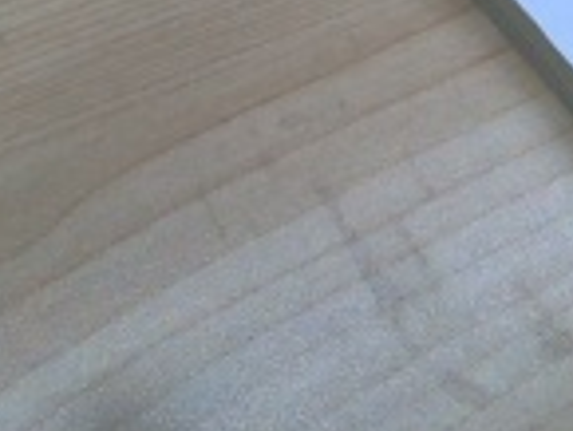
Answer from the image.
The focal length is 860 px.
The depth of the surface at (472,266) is 14.3 centimeters.
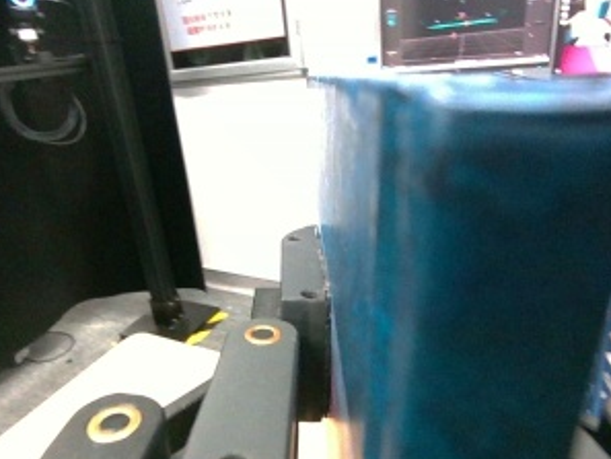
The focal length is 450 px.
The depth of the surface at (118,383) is 64.1 centimeters.
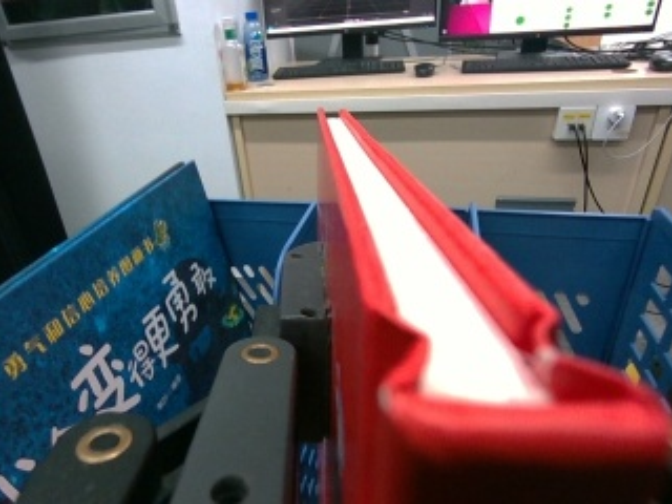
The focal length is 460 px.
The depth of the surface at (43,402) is 15.2 centimeters.
